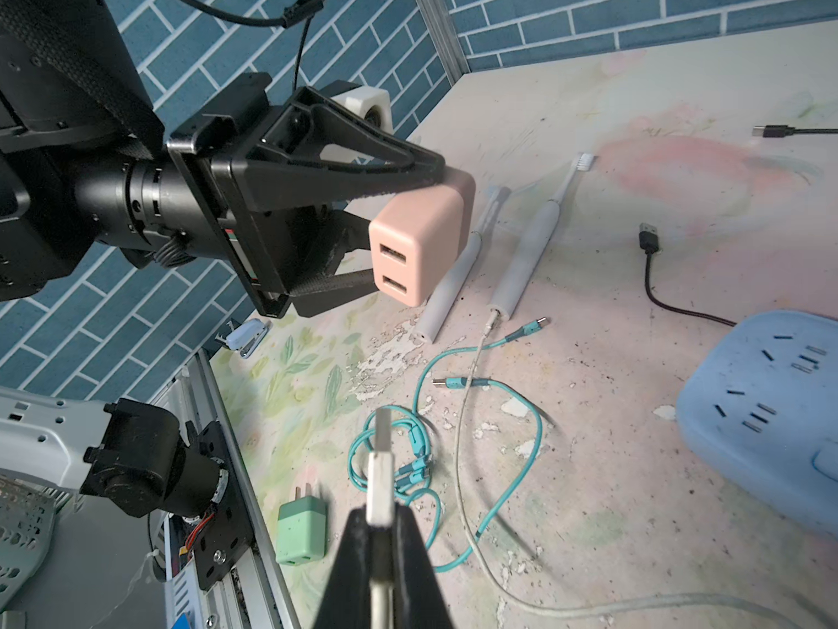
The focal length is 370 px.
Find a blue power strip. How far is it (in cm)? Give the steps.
Location: (788, 400)
Endpoints: (786, 310), (786, 515)
Size in pixels = 515 - 310 = 205 px
Physical size ≈ 10.9 cm
Depth = focal length * physical size / size in pixels = 370 * 10.9 / 205 = 19.7 cm
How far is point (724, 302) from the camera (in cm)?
27.2
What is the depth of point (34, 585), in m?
0.564
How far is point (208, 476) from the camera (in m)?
0.423
